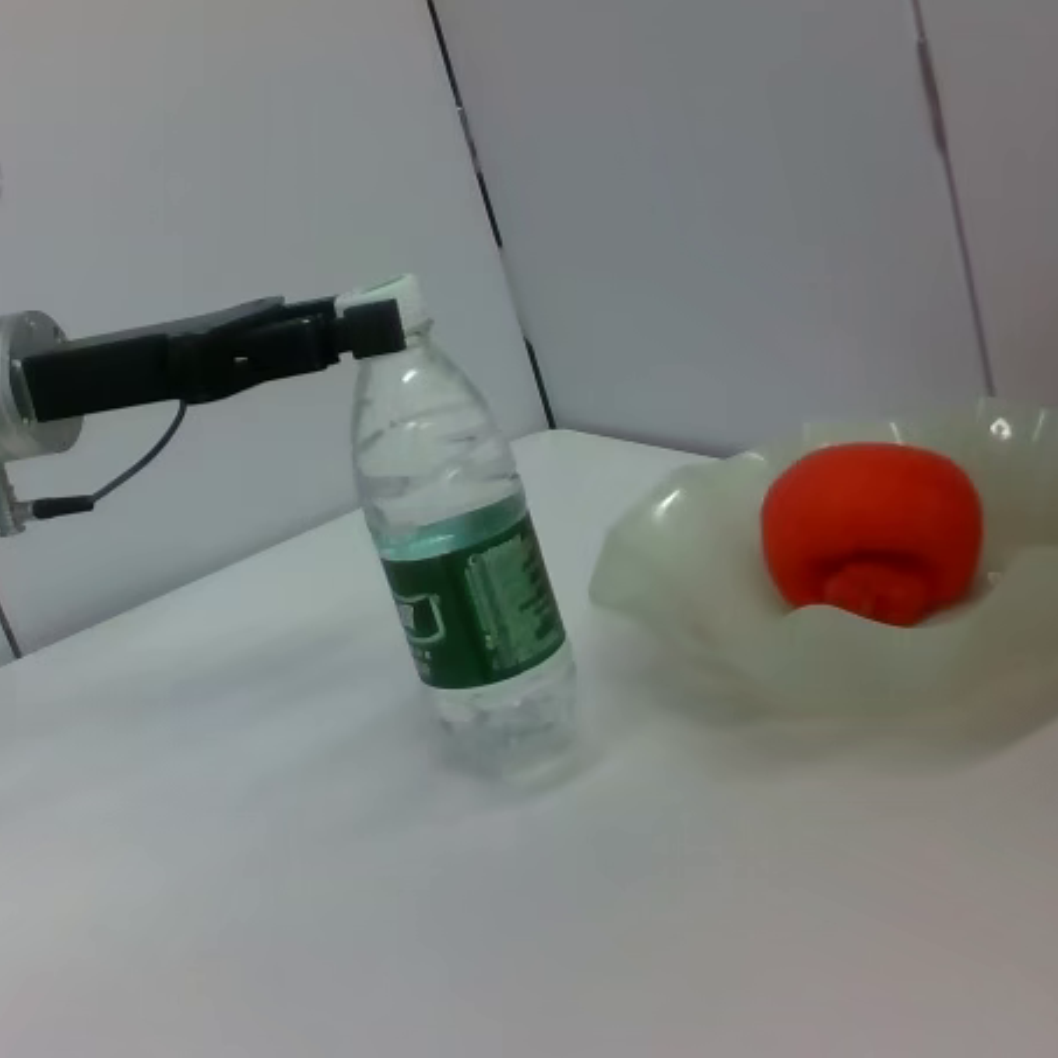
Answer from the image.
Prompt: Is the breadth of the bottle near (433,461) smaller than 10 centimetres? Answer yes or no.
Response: yes

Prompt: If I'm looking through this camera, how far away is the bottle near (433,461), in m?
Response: Roughly 0.542 metres from the viewpoint.

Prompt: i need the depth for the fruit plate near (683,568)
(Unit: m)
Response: About 0.620 metres.

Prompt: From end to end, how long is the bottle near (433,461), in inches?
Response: Looks like 8.0 inches.

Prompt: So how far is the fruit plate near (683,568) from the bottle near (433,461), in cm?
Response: That's roughly 14.4 centimetres.

